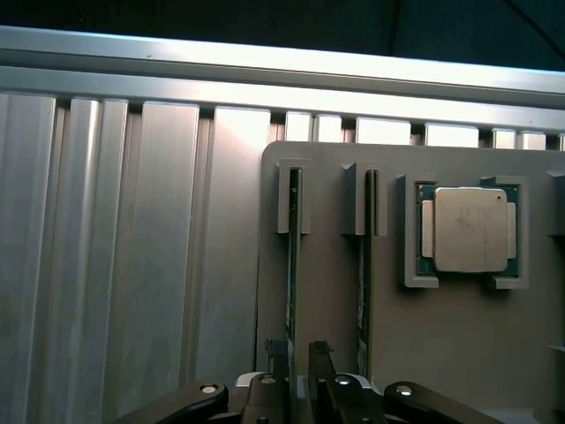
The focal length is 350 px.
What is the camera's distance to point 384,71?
0.654 ft

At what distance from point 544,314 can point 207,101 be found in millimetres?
219

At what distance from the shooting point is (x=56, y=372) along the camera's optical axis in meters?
0.186

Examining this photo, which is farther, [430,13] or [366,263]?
[430,13]

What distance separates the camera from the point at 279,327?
0.597 ft

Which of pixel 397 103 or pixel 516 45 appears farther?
pixel 516 45

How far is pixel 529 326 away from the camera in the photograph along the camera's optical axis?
0.186m

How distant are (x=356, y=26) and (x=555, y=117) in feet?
3.389

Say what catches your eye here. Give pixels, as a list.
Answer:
- ram (292, 265)

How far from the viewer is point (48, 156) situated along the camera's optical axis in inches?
7.54

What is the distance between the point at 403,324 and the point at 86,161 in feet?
0.638

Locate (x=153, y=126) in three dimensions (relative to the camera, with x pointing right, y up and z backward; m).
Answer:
(-0.072, 0.050, -0.194)

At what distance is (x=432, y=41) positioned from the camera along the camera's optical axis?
3.592 ft

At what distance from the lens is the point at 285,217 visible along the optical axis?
0.538 feet

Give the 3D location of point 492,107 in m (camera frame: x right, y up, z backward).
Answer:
(0.123, 0.064, -0.201)

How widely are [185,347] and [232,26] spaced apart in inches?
43.06

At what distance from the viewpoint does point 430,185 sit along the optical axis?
6.99 inches
